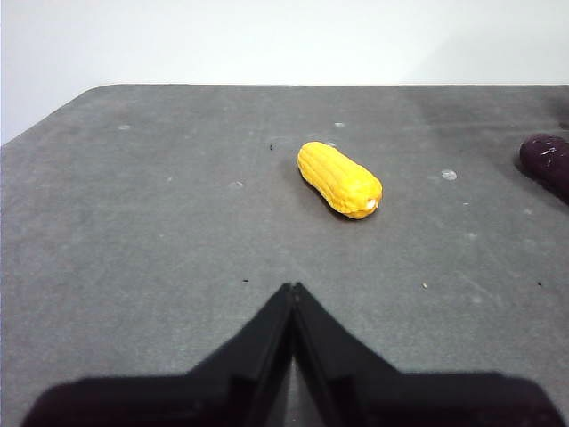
The yellow corn-like fruit at x=338, y=179 has a depth from the camera of 367 mm.
Measured from the camera, the spot at x=392, y=316 is 276 mm away.
The spot at x=449, y=174 and the yellow corn-like fruit at x=338, y=179 are 153 mm apart.
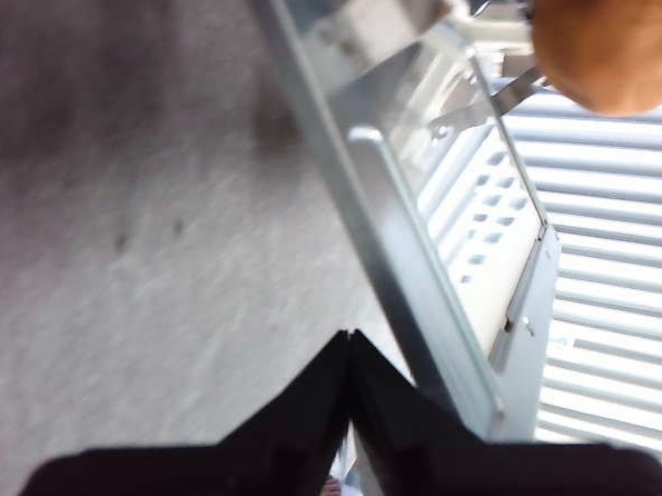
The spot at x=175, y=379 has a depth from the camera of 212 mm.
Measured from the camera, the spot at x=40, y=141 is 143 mm away.
The spot at x=160, y=215 and the spot at x=175, y=379 are 71 mm apart.
